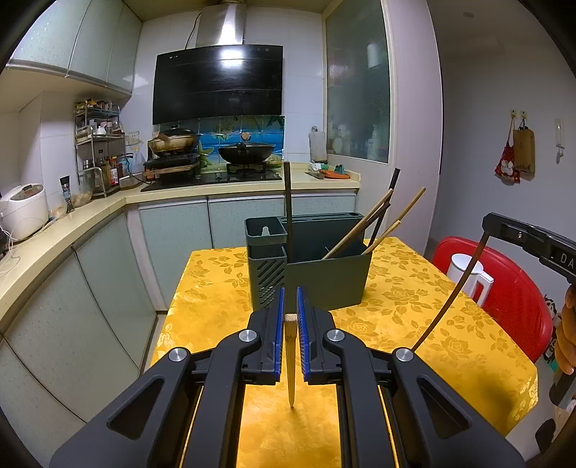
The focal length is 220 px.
Which is nearer in depth, the dark green utensil holder at (310, 266) or pixel (370, 123)? -> dark green utensil holder at (310, 266)
Compared to the desk at (414, 324), how much farther from the lens is pixel (177, 109) in mm? -> 749
pixel (341, 342) vs pixel (296, 207), which is further away -> pixel (296, 207)
How far off is pixel (225, 153) from whoever took this picture in mm? -> 1085
Estimate depth: pixel (336, 102). In mm, please. -> 1226
